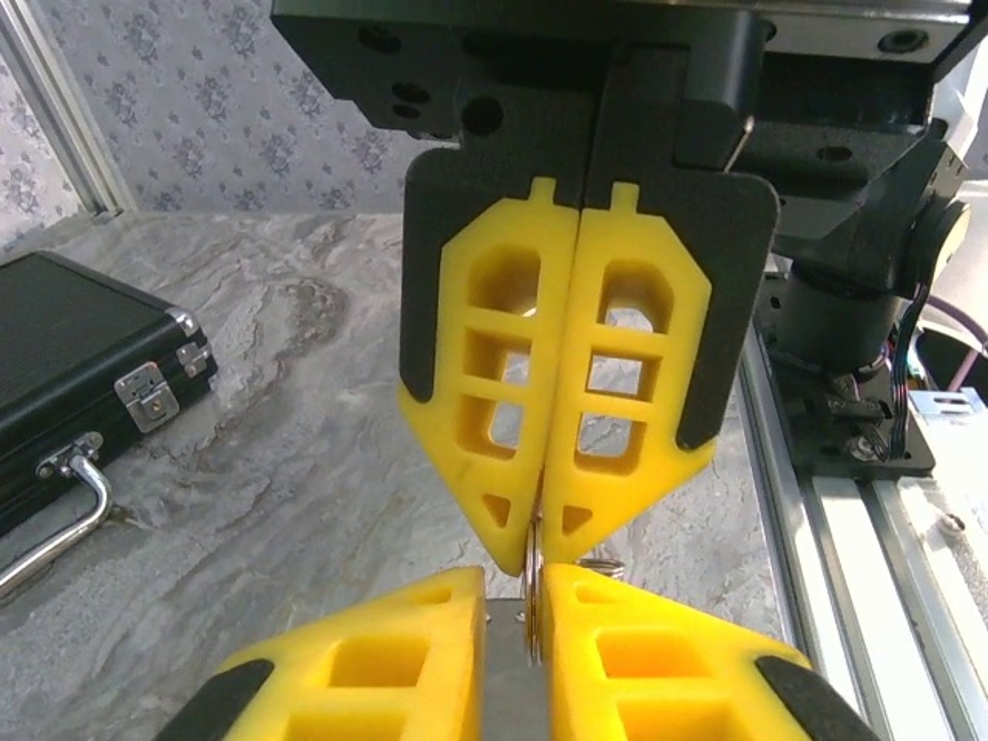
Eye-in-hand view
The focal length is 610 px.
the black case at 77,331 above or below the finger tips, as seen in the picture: above
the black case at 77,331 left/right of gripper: left
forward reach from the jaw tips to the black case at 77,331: 273 millimeters
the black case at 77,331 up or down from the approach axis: down
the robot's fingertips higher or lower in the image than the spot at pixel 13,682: higher
